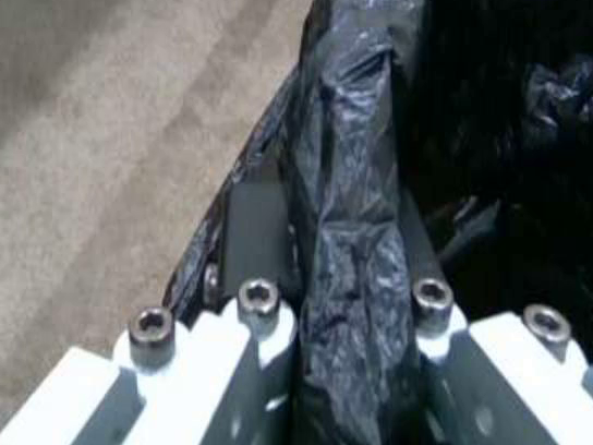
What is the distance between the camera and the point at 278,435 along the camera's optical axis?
99 mm

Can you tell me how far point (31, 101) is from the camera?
24.37 inches

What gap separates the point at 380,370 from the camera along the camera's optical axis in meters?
0.09

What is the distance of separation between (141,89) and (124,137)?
0.265ft

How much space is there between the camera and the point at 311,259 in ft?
0.33

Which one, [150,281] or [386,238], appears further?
[150,281]

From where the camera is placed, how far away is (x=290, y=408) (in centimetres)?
9.9

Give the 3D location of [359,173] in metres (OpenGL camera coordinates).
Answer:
(0.012, 0.007, -0.102)

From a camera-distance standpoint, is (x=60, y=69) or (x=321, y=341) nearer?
(x=321, y=341)

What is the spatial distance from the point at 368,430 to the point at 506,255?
0.16 metres

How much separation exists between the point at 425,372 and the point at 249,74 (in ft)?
2.29

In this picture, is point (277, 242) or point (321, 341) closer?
point (321, 341)

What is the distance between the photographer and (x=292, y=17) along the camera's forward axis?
35.18 inches

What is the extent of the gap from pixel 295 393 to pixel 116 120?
59.6 centimetres

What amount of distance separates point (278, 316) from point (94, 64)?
669mm

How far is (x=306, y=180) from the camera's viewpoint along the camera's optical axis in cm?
10.6

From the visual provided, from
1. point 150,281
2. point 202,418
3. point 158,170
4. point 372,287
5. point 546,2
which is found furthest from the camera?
point 158,170

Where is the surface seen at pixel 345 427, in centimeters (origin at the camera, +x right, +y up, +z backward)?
(0.8, -2.4, -8.7)

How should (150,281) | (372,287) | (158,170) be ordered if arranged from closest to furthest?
1. (372,287)
2. (150,281)
3. (158,170)

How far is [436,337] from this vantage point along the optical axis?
0.10 metres

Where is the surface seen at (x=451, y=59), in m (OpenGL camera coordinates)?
(0.054, 0.043, -0.185)

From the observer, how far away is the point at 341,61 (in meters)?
0.11
